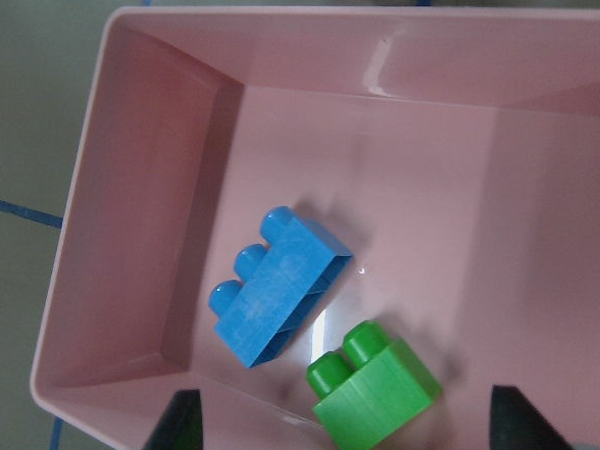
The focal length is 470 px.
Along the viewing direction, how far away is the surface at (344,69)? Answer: 0.282 meters.
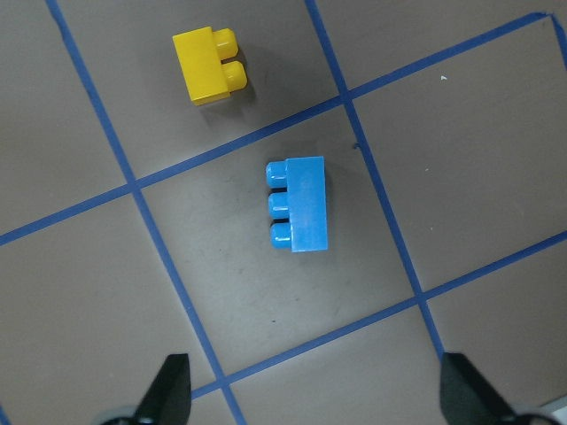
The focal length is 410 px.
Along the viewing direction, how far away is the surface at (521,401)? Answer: 0.490 meters.
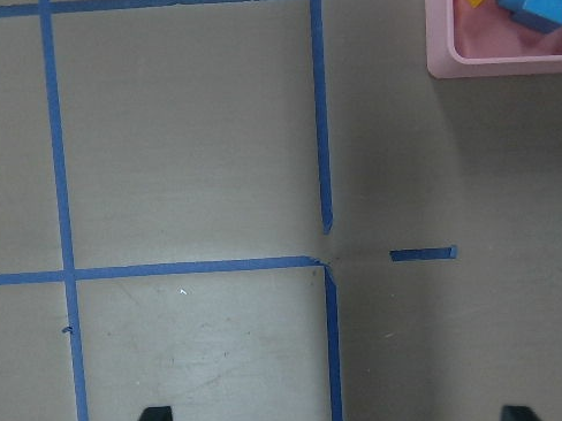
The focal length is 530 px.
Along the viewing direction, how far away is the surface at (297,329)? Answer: 0.494 meters.
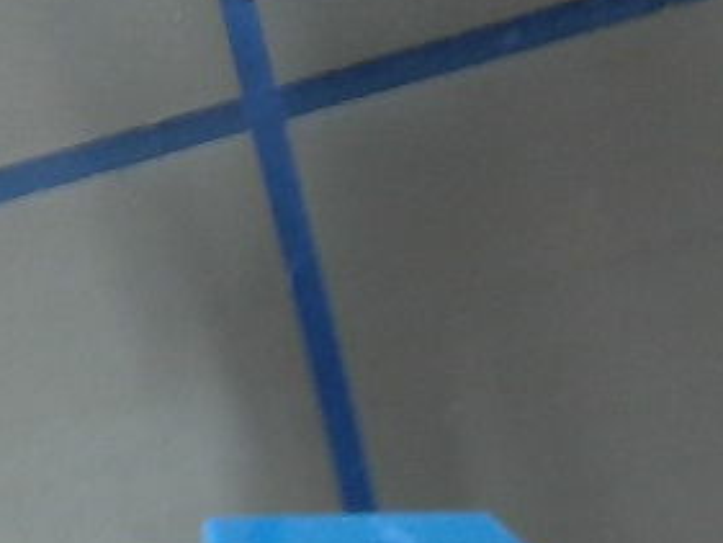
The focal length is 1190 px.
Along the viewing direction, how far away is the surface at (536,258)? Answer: 0.359 meters.
